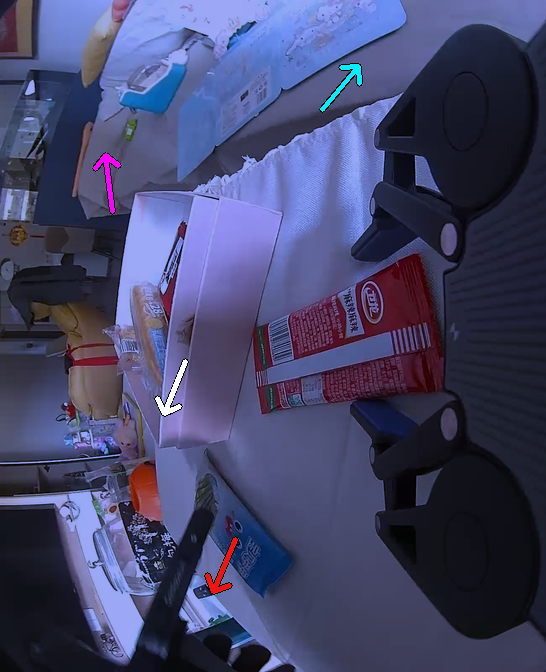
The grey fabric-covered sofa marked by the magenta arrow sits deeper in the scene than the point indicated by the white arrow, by 97.5 cm.
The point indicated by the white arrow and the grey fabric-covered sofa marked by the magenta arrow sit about 157.3 cm from each other.
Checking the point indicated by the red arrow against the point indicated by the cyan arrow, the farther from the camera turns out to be the point indicated by the red arrow.
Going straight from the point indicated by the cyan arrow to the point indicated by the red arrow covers 69.5 cm.
